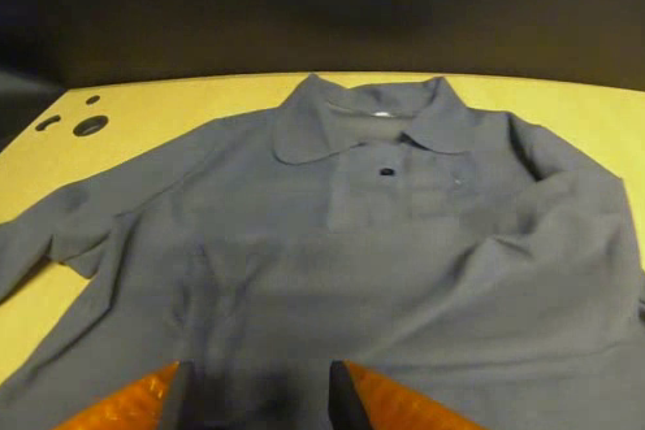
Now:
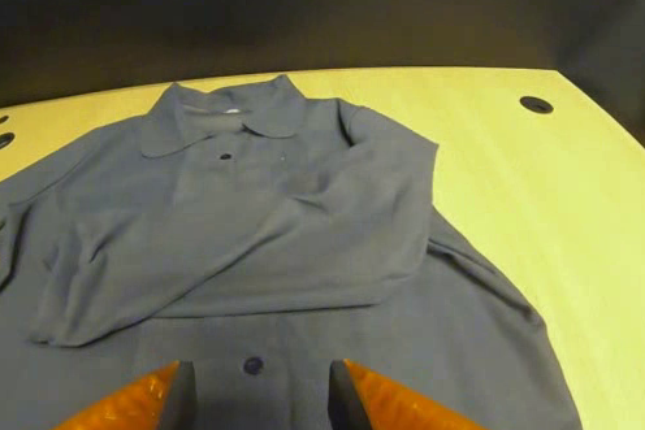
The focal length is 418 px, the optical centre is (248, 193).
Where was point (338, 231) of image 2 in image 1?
[544, 284]
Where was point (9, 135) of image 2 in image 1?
[102, 119]
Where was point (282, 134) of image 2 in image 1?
[450, 149]
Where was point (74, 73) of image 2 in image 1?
[188, 53]
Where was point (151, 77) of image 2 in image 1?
[279, 64]
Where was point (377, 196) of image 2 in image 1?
[587, 243]
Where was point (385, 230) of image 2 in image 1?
[602, 287]
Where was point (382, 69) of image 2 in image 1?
[537, 81]
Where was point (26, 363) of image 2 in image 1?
out of view
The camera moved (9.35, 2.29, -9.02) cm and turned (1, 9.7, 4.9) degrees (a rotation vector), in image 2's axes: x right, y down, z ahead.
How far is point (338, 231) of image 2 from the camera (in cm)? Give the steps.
Same point in image 1: (544, 284)
Lens distortion: too large to triangulate
Depth ~ 35.5 cm
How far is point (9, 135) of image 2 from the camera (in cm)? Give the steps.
Same point in image 1: (102, 119)
Lens distortion: too large to triangulate
Depth ~ 63.1 cm
